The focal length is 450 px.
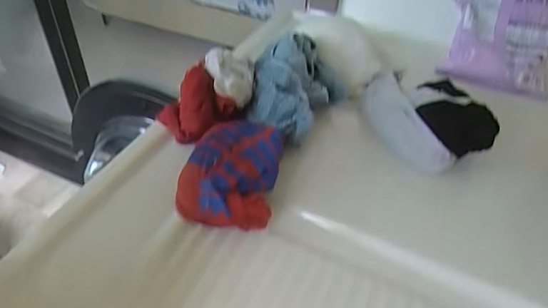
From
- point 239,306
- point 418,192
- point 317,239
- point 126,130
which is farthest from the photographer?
point 126,130

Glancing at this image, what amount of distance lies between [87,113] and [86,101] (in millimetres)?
34

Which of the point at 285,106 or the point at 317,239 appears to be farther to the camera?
the point at 285,106

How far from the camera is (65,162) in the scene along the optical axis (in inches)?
71.71

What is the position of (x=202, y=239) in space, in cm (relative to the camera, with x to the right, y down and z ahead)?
(-7.2, 8.5, 44.8)

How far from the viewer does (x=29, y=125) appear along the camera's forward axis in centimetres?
213.7

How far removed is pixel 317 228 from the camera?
0.470 meters

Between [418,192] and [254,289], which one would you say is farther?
[418,192]

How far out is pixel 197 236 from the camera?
449mm

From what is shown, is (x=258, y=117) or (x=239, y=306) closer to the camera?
(x=239, y=306)

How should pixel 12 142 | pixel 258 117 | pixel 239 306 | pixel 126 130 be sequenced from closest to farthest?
pixel 239 306 < pixel 258 117 < pixel 126 130 < pixel 12 142

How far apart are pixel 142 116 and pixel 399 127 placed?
2.233 feet

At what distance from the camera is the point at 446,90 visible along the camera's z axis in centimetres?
55.7

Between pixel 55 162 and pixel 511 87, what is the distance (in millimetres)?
1698

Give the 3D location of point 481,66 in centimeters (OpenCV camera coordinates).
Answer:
(33.7, -14.2, 73.0)

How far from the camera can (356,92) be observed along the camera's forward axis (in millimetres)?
678

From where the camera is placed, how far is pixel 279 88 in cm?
55.1

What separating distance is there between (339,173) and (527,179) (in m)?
0.232

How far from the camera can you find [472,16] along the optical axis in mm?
735

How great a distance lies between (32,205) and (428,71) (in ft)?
5.404

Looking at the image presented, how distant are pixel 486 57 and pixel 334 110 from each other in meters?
0.304

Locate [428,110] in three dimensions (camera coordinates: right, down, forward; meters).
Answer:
(0.189, -0.054, 0.549)

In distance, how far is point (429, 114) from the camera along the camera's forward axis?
0.550m
